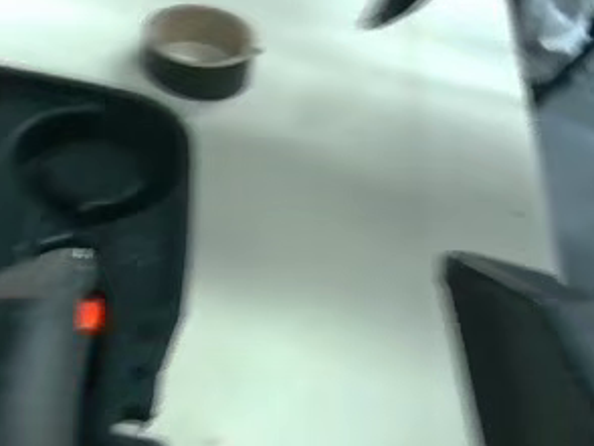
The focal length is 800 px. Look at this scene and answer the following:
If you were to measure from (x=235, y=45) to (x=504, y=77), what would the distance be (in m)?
0.127

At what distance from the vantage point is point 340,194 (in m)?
0.294

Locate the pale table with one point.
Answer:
(362, 295)

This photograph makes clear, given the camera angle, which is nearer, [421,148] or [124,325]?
[124,325]

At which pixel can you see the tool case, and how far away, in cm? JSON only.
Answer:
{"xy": [132, 184], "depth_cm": 25.0}

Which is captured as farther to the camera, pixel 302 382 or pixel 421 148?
pixel 421 148

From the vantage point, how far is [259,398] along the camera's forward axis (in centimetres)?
22.1

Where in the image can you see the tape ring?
(196, 53)

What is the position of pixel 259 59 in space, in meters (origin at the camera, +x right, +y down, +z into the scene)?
(-0.017, -0.070, 0.346)

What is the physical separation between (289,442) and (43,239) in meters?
0.090

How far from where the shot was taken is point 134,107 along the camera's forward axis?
0.257m

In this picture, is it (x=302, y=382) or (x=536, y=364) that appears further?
(x=302, y=382)

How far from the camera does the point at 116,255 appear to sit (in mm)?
227

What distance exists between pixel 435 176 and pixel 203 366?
13.4cm

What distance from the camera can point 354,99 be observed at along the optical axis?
0.340 m

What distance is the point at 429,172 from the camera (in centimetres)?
31.6

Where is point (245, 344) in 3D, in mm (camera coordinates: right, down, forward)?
(-15, 35, 233)

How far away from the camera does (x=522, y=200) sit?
316 millimetres

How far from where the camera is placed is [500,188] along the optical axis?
31.9cm

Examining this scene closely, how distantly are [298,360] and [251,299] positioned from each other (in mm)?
25
